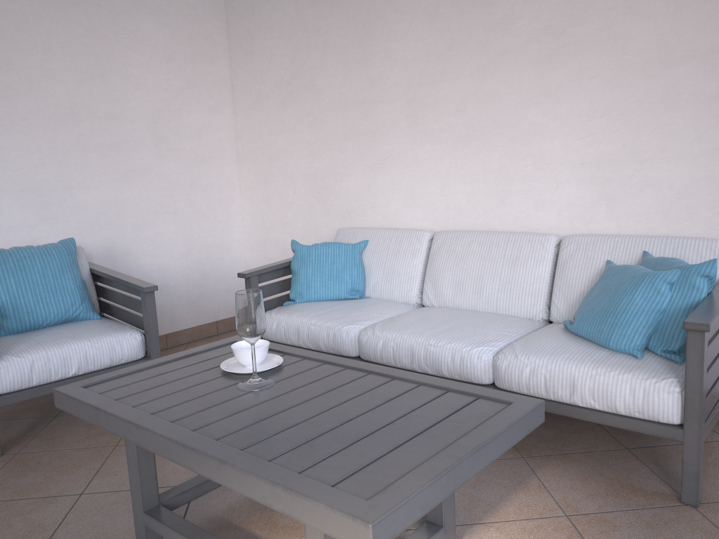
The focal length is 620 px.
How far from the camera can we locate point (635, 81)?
2614mm

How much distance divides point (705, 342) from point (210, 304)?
3.18 metres

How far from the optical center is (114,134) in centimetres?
368

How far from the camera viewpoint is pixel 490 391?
5.56ft

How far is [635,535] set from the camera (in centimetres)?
181

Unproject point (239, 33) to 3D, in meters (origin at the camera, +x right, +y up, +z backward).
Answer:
(-0.80, 1.58, -4.16)

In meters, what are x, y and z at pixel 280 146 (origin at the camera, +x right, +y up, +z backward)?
(-0.52, 0.81, -4.07)

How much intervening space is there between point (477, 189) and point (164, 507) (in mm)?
2083

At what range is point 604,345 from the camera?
7.21 feet

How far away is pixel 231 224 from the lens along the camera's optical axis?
437cm

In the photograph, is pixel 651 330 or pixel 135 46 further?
pixel 135 46

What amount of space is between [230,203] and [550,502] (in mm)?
3044

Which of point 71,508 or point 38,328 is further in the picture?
point 38,328

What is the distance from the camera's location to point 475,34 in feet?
10.0

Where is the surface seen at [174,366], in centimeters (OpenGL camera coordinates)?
(-62, -32, -209)

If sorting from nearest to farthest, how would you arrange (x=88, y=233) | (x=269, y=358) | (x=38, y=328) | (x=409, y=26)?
(x=269, y=358) < (x=38, y=328) < (x=409, y=26) < (x=88, y=233)

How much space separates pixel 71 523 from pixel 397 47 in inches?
106

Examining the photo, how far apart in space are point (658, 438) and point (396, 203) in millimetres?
1789

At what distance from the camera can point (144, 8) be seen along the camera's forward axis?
3773 mm

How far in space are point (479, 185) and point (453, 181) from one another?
155 millimetres

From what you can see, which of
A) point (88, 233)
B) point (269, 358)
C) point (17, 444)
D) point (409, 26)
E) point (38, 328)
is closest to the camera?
point (269, 358)

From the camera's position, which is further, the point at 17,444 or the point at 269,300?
the point at 269,300

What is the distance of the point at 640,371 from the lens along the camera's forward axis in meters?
2.02
